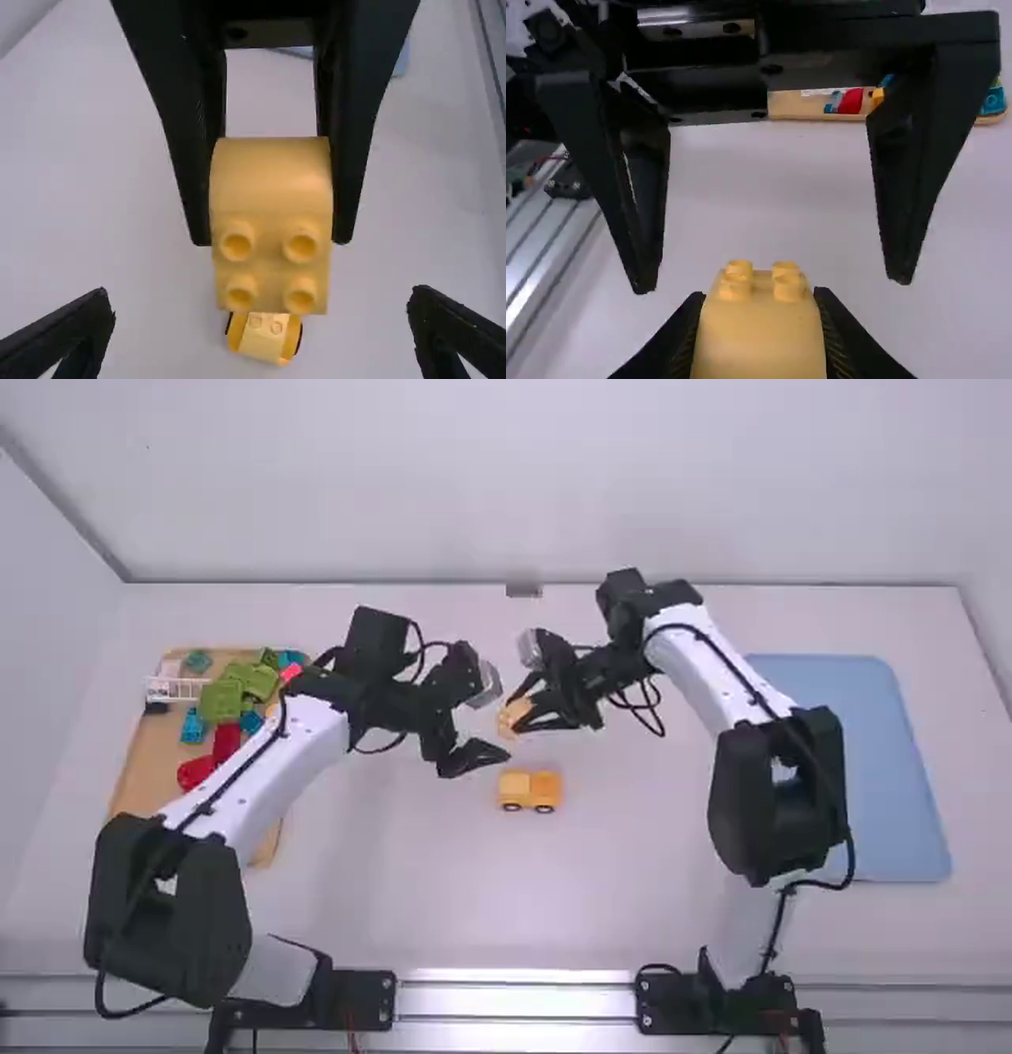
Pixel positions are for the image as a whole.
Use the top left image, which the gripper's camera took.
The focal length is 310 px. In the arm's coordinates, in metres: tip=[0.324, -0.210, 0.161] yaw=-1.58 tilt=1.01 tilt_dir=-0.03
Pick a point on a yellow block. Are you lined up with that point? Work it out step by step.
Yellow block: at (270, 184)
Where the gripper would land if lowered vertically: (261, 304)
Error right in the picture ~ 0.001 m
Error up in the picture ~ 0.021 m
Picture right, in the arm's axes = (cos(yaw), sin(yaw)) = (cos(-1.58), sin(-1.58)) = (-0.009, -1.000)
Picture up, in the arm's axes = (-sin(yaw), cos(yaw)) = (1.000, -0.009)
Move = error right * picture right + error up * picture up = 0.001 * (-0.009, -1.000) + 0.021 * (1.000, -0.009) = (0.021, -0.001) m
Target = tip + move = (0.324, -0.210) + (0.021, -0.001) = (0.345, -0.211) m
Distance to move = sqrt(0.021**2 + (-0.001)**2) = 0.021 m
Lined up (within 0.02 m)? 0.021 >= 0.02, so no
